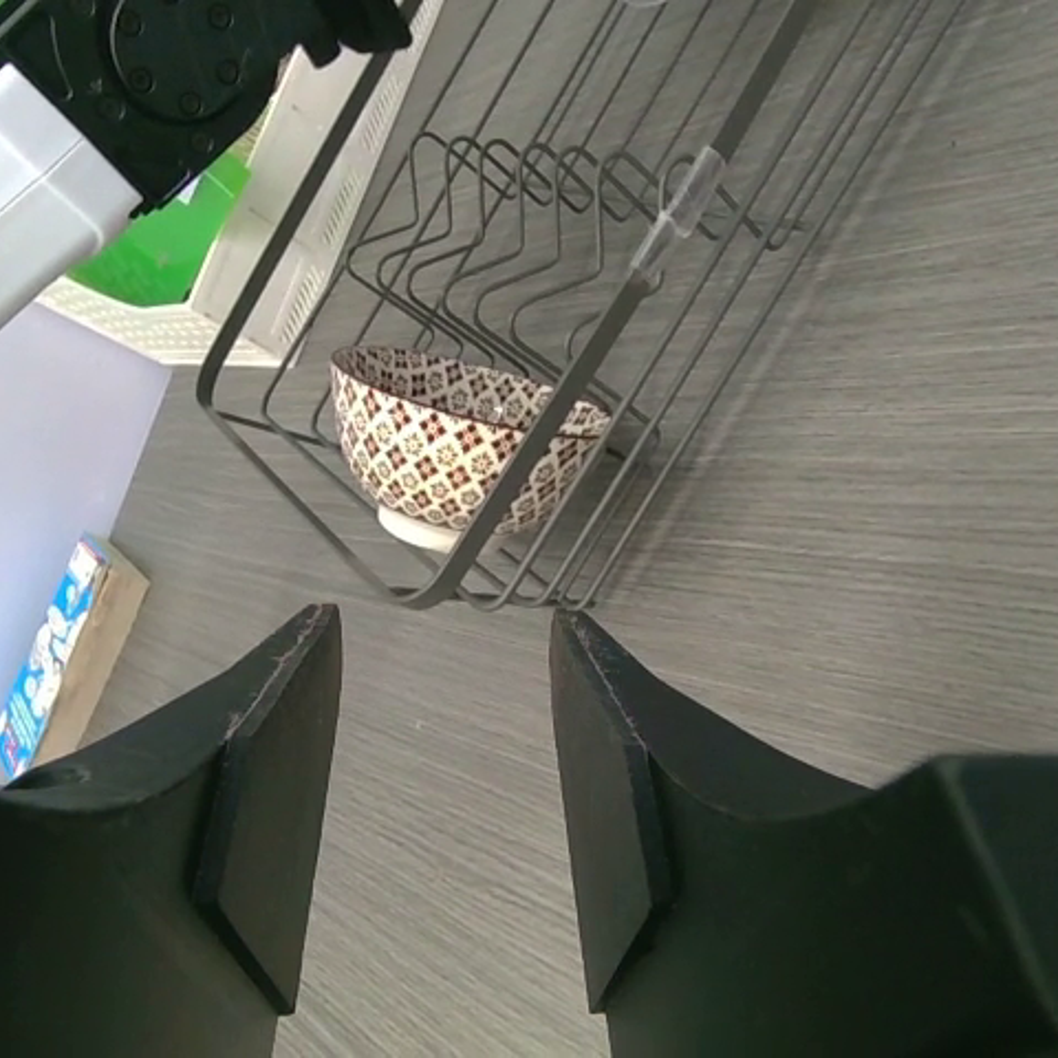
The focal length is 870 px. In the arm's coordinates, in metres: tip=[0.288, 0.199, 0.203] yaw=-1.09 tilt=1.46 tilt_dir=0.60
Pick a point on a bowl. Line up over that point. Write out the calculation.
Bowl: pixel (433, 428)
Spot straight below the gripper: (864, 809)
Error right in the image ≈ -0.070 m
Error up in the image ≈ 0.116 m
Image right, in the arm's axes = (cos(yaw), sin(yaw)) = (cos(-1.09), sin(-1.09)) = (0.462, -0.887)
Image up, in the arm's axes = (-sin(yaw), cos(yaw)) = (0.887, 0.462)
Move = error right × image right + error up × image up = -0.070 × (0.462, -0.887) + 0.116 × (0.887, 0.462) = (0.071, 0.116) m
New position = tip + move = (0.288, 0.199) + (0.071, 0.116) = (0.359, 0.315) m
Length of the move = √(0.071² + 0.116²) = 0.136 m
Lined up already (within 0.02 m)? 0.136 ≥ 0.02, so no
